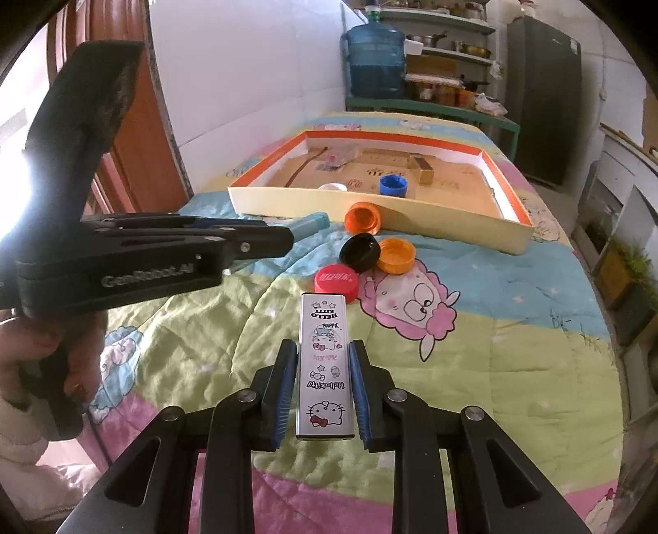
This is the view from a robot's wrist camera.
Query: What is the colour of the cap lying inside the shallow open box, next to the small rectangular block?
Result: The cap is blue.
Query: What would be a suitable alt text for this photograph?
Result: A black two-jawed gripper is positioned around a small Hello Kitty item on a pastel quilt scattered with bottle caps.
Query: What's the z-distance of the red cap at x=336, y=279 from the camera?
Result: Along the camera's viewing axis, the red cap at x=336, y=279 is 6.5 inches out.
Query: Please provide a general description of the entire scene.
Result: A black gripper reaches over a surface covered by a colourful quilted cloth, with a slim Hello Kitty item between its jaws and several plastic caps just beyond it. A shallow open box holding a few small objects lies farther back, and a hand grips a black handheld device at the left. The background contains shelves with kitchenware, a large blue water bottle and a dark refrigerator.
